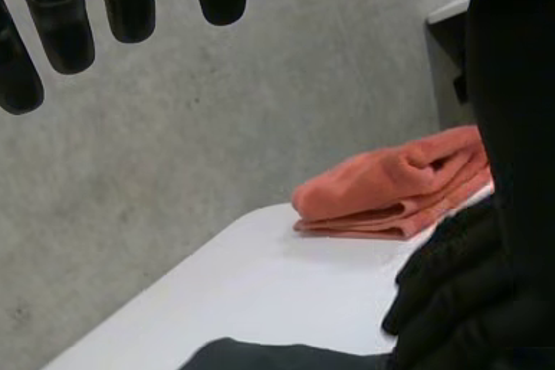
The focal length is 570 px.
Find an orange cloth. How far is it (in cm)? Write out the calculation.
Position in the image: (394, 189)
Edge pixels: (378, 148), (403, 238)
Size in the image = √((403 − 378)² + (238 − 148)²) = 93 px
Actual size ≈ 10.3 cm
Depth = focal length × actual size / size in the image = 570 × 10.3 / 93 = 63.1 cm
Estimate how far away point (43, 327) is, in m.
0.709
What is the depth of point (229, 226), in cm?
94.6
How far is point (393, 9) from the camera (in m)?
1.478
